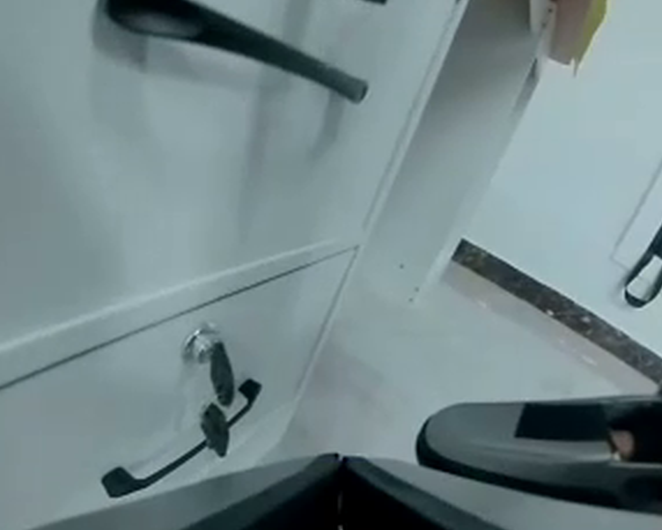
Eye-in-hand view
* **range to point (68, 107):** 6.7 cm.
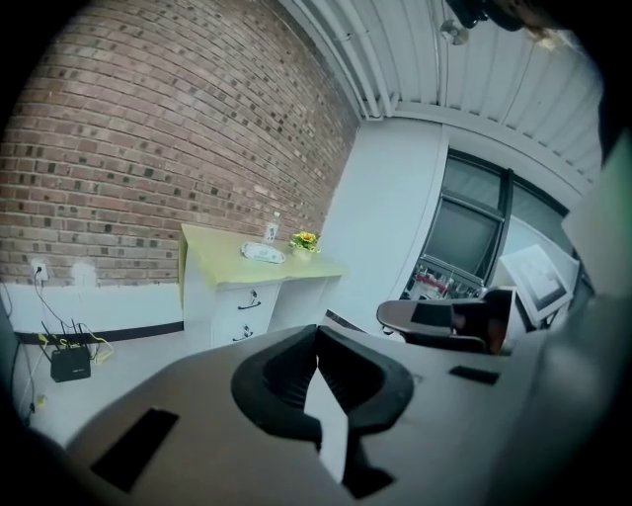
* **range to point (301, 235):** 91.7 cm.
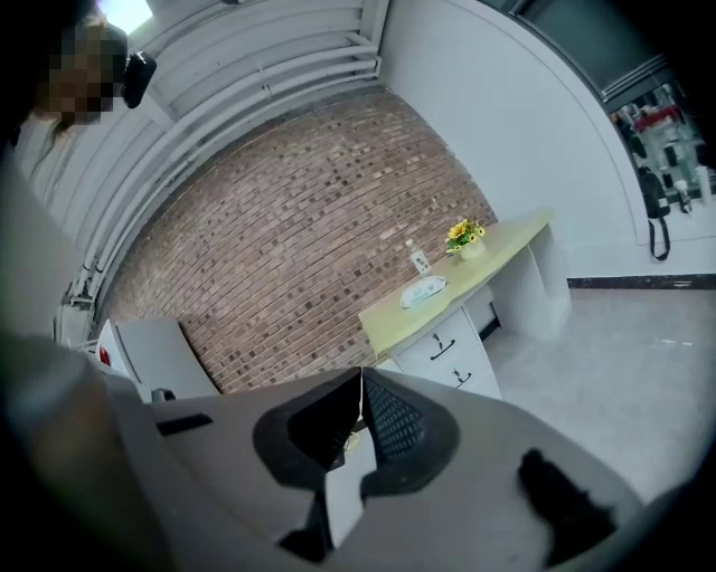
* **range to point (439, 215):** 115.2 cm.
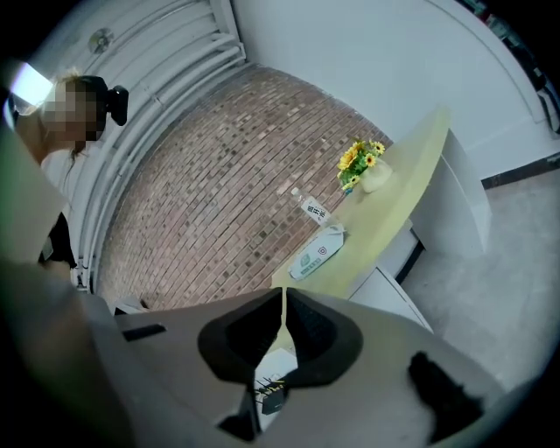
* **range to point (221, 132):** 91.0 cm.
